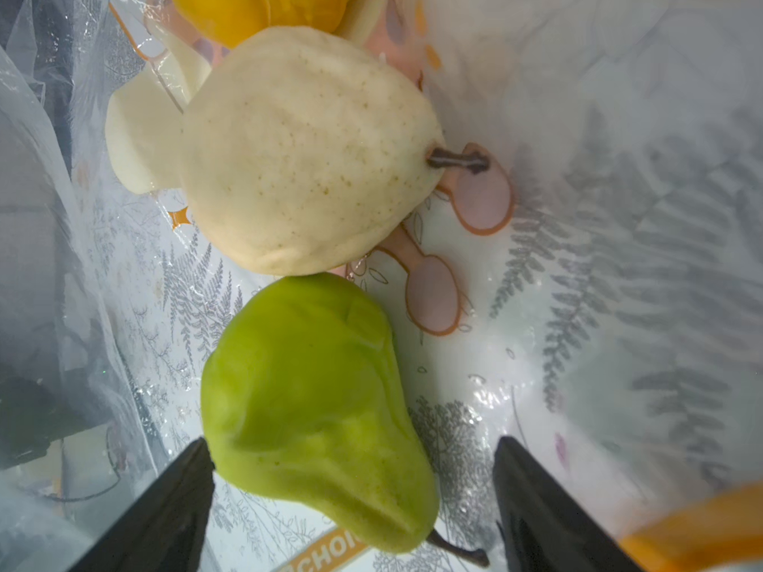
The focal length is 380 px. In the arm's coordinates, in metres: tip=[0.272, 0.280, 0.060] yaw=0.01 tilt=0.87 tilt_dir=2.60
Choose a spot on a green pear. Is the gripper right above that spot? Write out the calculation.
Green pear: pixel (311, 412)
Spot straight below the gripper: (453, 396)
Offset right in the image ≈ -0.015 m
Offset up in the image ≈ 0.007 m (as if seen from straight overhead; perspective puts the point's pixel below the landing spot)
Image right, in the arm's axes = (cos(yaw), sin(yaw)) = (cos(0.01), sin(0.01)) = (1.000, 0.010)
Image up, in the arm's axes = (-sin(yaw), cos(yaw)) = (-0.010, 1.000)
Move = offset right × image right + offset up × image up = -0.015 × (1.000, 0.010) + 0.007 × (-0.010, 1.000) = (-0.015, 0.007) m
New position = tip + move = (0.272, 0.280) + (-0.015, 0.007) = (0.257, 0.287) m
Distance to move = √((-0.015)² + 0.007²) = 0.017 m
Lined up (within 0.02 m)? 0.017 < 0.02, so yes
